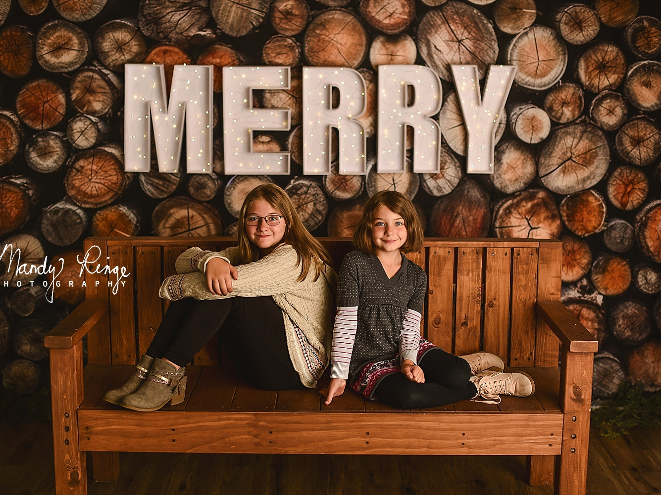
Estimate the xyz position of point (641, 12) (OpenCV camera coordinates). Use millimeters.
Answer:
(1389, -1051, 2633)

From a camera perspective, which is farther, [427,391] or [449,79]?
[449,79]

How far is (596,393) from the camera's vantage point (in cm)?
287

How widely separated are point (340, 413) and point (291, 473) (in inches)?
22.8

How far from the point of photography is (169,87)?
261 centimetres

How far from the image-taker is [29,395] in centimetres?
280

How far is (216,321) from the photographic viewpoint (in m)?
1.97

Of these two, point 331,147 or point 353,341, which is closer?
point 353,341

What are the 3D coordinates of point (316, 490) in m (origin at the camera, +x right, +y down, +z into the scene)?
(-0.05, 0.93, 2.22)

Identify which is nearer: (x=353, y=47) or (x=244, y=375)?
(x=244, y=375)

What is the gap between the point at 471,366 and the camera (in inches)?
89.5

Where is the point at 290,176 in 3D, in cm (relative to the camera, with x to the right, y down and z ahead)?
(-18, -33, 269)

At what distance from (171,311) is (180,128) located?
0.96m

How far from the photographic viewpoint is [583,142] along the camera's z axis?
2.69 meters

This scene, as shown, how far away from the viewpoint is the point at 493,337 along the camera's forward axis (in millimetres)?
2394

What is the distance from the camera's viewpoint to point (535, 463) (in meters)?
2.28

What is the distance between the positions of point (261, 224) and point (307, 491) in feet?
3.39

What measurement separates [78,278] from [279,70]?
1365 mm

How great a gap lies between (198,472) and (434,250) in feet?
4.30

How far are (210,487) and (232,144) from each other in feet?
4.73

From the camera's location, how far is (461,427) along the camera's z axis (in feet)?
6.40
